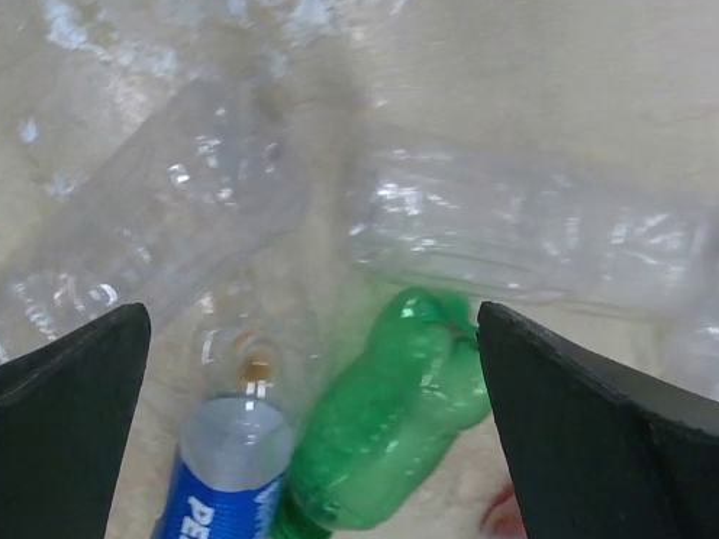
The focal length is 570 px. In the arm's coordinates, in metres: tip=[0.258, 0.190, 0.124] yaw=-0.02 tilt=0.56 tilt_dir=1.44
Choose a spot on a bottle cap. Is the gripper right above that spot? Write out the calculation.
Bottle cap: at (297, 535)
Going straight down, the gripper lands at: (296, 206)
Gap right in the picture ≈ -0.002 m
Gap up in the picture ≈ -0.164 m
Picture right, in the arm's axes = (cos(yaw), sin(yaw)) = (cos(-0.02), sin(-0.02)) = (1.000, -0.020)
Picture up, in the arm's axes = (-sin(yaw), cos(yaw)) = (0.020, 1.000)
Move = gap right × picture right + gap up × picture up = -0.002 × (1.000, -0.020) + (-0.164) × (0.020, 1.000) = (-0.005, -0.164) m
Target = tip + move = (0.258, 0.190) + (-0.005, -0.164) = (0.253, 0.026) m
Length of the move = √((-0.005)² + (-0.164)²) = 0.164 m
Lined up (within 0.02 m)? 0.164 ≥ 0.02, so no
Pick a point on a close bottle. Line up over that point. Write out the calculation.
Close bottle: at (487, 222)
Going straight down, the gripper lands at: (296, 206)
Gap right in the picture ≈ 0.087 m
Gap up in the picture ≈ -0.007 m
Picture right, in the arm's axes = (cos(yaw), sin(yaw)) = (cos(-0.02), sin(-0.02)) = (1.000, -0.020)
Picture up, in the arm's axes = (-sin(yaw), cos(yaw)) = (0.020, 1.000)
Move = gap right × picture right + gap up × picture up = 0.087 × (1.000, -0.020) + (-0.007) × (0.020, 1.000) = (0.087, -0.009) m
Target = tip + move = (0.258, 0.190) + (0.087, -0.009) = (0.345, 0.181) m
Length of the move = √(0.087² + (-0.009)²) = 0.087 m
Lined up to begin with (within 0.02 m)? 0.087 ≥ 0.02, so no
